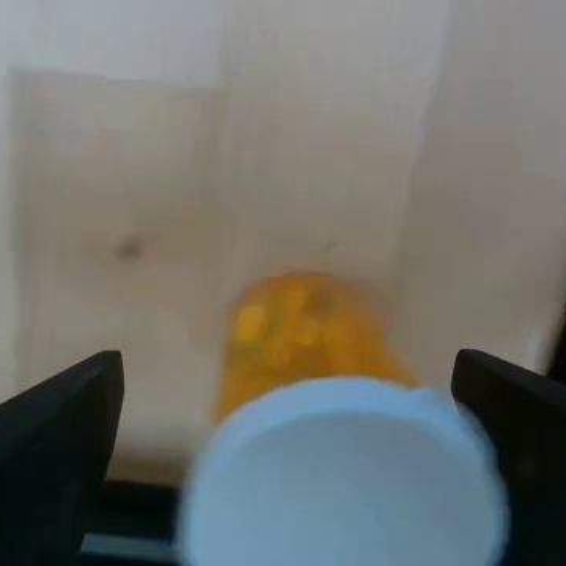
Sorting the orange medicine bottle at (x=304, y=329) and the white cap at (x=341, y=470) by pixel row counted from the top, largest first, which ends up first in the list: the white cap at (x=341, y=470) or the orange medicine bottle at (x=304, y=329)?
The white cap.
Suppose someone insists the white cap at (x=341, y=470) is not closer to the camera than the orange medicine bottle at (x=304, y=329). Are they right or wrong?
Wrong.
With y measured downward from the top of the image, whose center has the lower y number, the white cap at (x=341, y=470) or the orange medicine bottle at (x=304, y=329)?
The orange medicine bottle.
